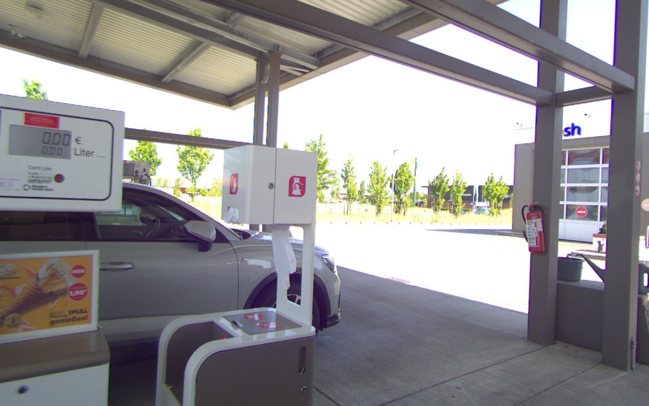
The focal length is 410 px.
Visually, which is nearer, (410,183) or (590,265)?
(590,265)

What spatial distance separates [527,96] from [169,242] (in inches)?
143

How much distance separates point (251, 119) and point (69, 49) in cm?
876

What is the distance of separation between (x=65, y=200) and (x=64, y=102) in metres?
0.31

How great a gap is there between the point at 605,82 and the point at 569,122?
14340mm

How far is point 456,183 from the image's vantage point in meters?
43.5

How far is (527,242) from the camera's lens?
4.32 m

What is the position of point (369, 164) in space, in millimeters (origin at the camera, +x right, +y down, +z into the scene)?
(3718, -3114, 34021)

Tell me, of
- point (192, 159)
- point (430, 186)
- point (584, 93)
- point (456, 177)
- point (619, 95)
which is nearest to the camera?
point (619, 95)

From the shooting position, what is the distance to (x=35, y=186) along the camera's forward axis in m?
1.13

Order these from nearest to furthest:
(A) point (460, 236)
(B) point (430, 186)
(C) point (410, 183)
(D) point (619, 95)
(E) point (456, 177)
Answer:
(D) point (619, 95) → (A) point (460, 236) → (C) point (410, 183) → (E) point (456, 177) → (B) point (430, 186)

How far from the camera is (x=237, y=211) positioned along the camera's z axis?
1901 millimetres

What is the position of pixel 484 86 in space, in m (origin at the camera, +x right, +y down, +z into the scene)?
(1.50, -1.06, 3.88)

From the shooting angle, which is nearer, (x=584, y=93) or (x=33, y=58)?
(x=33, y=58)

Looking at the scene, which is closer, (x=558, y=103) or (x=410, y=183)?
(x=558, y=103)

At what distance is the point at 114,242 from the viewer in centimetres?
278

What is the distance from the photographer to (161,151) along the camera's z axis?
27.7 m

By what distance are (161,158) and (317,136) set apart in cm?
1234

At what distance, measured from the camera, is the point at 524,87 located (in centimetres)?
406

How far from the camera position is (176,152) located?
2346 cm

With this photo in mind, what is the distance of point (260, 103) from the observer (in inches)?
393

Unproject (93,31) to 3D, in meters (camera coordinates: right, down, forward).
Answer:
(-0.84, -0.60, 1.44)

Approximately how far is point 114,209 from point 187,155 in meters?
22.8
